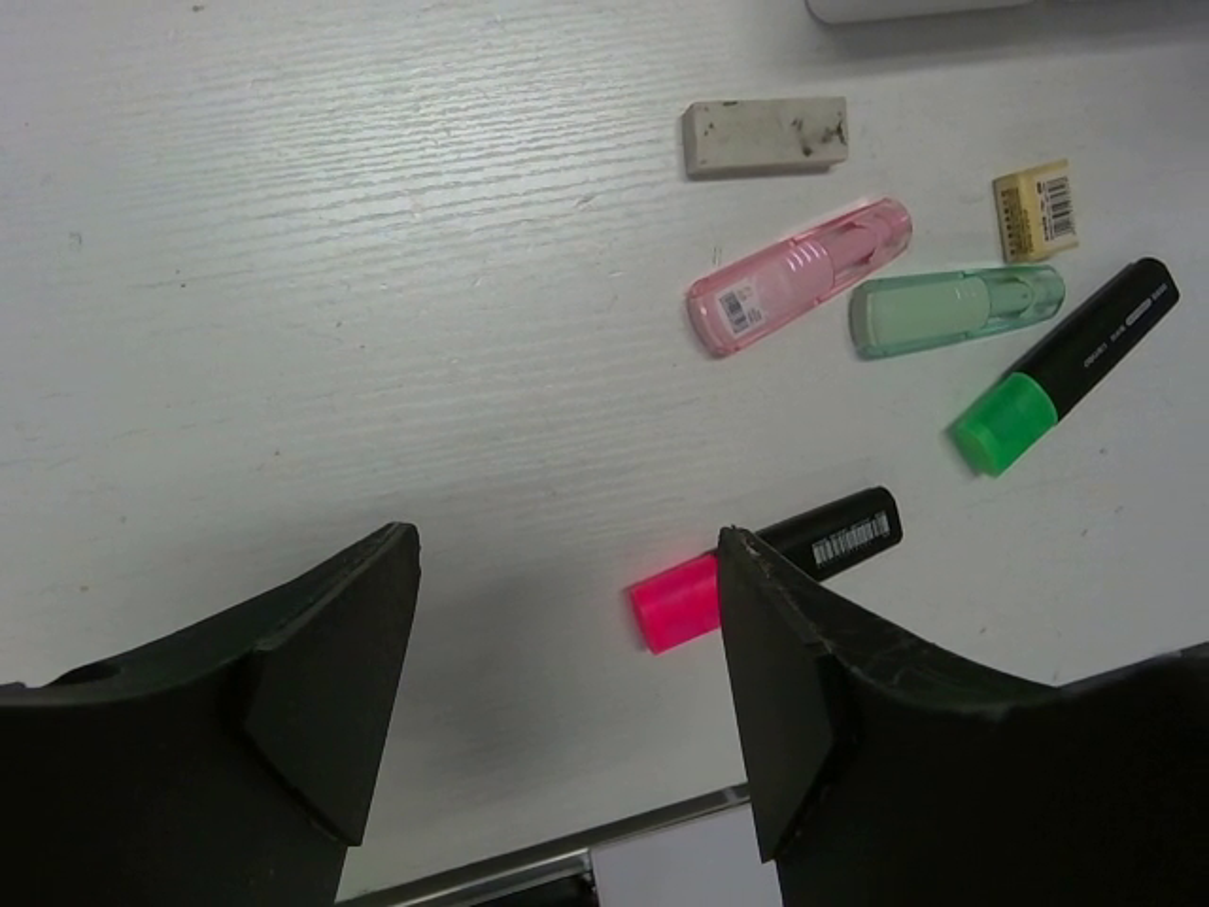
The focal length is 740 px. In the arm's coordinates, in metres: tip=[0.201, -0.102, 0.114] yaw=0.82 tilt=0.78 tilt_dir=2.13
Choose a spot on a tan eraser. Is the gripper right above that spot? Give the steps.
Tan eraser: at (1034, 206)
Where the gripper would land: (498, 468)
Gap right in the image ≈ 0.191 m
Gap up in the image ≈ 0.092 m
Image right, in the arm's axes = (cos(yaw), sin(yaw)) = (cos(0.82), sin(0.82)) = (0.682, 0.731)
Image up, in the arm's axes = (-sin(yaw), cos(yaw)) = (-0.731, 0.682)
Move = gap right · image right + gap up · image up = 0.191 · (0.682, 0.731) + 0.092 · (-0.731, 0.682) = (0.063, 0.202) m
Goal = tip + move = (0.201, -0.102) + (0.063, 0.202) = (0.264, 0.100) m
Length of the move = √(0.063² + 0.202²) = 0.212 m
Lined up (within 0.02 m)? 0.212 ≥ 0.02, so no
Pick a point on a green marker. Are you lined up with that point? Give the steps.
Green marker: at (954, 308)
Where the gripper would land: (498, 468)
Gap right in the image ≈ 0.163 m
Gap up in the image ≈ 0.056 m
Image right, in the arm's axes = (cos(yaw), sin(yaw)) = (cos(0.82), sin(0.82)) = (0.682, 0.731)
Image up, in the arm's axes = (-sin(yaw), cos(yaw)) = (-0.731, 0.682)
Move = gap right · image right + gap up · image up = 0.163 · (0.682, 0.731) + 0.056 · (-0.731, 0.682) = (0.070, 0.157) m
Goal = tip + move = (0.201, -0.102) + (0.070, 0.157) = (0.271, 0.055) m
Length of the move = √(0.070² + 0.157²) = 0.172 m
Lined up (within 0.02 m)? 0.172 ≥ 0.02, so no
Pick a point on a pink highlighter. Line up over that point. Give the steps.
Pink highlighter: at (679, 603)
Where the gripper would land: (498, 468)
Gap right in the image ≈ 0.061 m
Gap up in the image ≈ -0.047 m
Image right, in the arm's axes = (cos(yaw), sin(yaw)) = (cos(0.82), sin(0.82)) = (0.682, 0.731)
Image up, in the arm's axes = (-sin(yaw), cos(yaw)) = (-0.731, 0.682)
Move = gap right · image right + gap up · image up = 0.061 · (0.682, 0.731) + (-0.047) · (-0.731, 0.682) = (0.076, 0.013) m
Goal = tip + move = (0.201, -0.102) + (0.076, 0.013) = (0.277, -0.089) m
Length of the move = √(0.076² + 0.013²) = 0.077 m
Already lined up (within 0.02 m)? 0.077 ≥ 0.02, so no
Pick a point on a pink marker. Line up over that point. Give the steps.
Pink marker: at (798, 280)
Where the gripper would land: (498, 468)
Gap right in the image ≈ 0.100 m
Gap up in the image ≈ 0.063 m
Image right, in the arm's axes = (cos(yaw), sin(yaw)) = (cos(0.82), sin(0.82)) = (0.682, 0.731)
Image up, in the arm's axes = (-sin(yaw), cos(yaw)) = (-0.731, 0.682)
Move = gap right · image right + gap up · image up = 0.100 · (0.682, 0.731) + 0.063 · (-0.731, 0.682) = (0.022, 0.116) m
Goal = tip + move = (0.201, -0.102) + (0.022, 0.116) = (0.223, 0.014) m
Length of the move = √(0.022² + 0.116²) = 0.118 m
Already lined up (within 0.02 m)? 0.118 ≥ 0.02, so no
